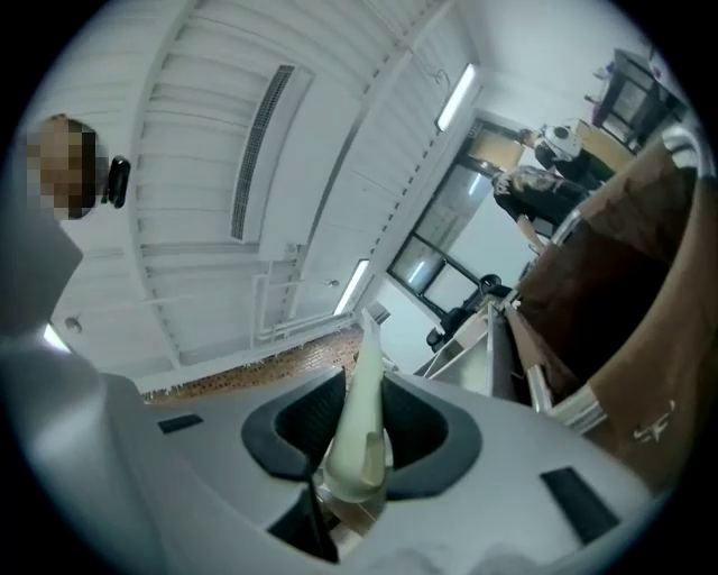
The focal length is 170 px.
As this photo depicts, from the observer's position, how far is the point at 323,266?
2597 mm

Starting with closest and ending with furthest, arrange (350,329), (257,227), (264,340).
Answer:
(257,227)
(264,340)
(350,329)

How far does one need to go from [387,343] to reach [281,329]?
2.115 metres

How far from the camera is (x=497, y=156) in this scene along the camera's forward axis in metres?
1.845

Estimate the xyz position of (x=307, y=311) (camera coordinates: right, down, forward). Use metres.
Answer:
(-0.987, 0.530, 3.041)

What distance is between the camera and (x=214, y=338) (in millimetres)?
1941

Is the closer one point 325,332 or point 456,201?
point 456,201

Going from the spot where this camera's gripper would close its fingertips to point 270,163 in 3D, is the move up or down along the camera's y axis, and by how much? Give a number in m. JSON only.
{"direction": "up", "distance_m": 0.931}

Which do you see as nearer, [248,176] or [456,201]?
[248,176]

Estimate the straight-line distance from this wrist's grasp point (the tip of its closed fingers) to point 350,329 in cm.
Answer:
370.8

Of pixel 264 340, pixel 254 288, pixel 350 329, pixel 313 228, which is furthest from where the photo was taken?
pixel 350 329

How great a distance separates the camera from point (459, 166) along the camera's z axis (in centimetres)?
228.6

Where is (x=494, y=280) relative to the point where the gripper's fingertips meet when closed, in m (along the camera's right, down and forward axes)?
(1.124, -0.079, 1.083)

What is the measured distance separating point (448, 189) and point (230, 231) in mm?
3155

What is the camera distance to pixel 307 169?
3.863 feet

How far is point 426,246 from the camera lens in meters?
2.903

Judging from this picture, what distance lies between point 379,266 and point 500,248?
2.147 metres

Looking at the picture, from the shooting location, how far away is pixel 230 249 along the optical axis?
1456 mm

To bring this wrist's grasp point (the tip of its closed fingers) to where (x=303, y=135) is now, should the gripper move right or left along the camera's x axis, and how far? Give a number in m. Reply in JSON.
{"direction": "left", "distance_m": 0.414}

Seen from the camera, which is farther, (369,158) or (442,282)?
(442,282)

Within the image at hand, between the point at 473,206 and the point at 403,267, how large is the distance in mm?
1694

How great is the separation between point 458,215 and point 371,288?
84.18 inches

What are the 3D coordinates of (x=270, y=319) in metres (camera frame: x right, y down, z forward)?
(-1.478, 0.596, 2.546)

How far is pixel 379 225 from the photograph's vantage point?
280.6 cm

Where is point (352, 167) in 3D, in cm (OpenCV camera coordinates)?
(-9.2, -136.0, 175.1)

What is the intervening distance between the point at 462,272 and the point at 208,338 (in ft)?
13.207

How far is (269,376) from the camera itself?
7.014ft
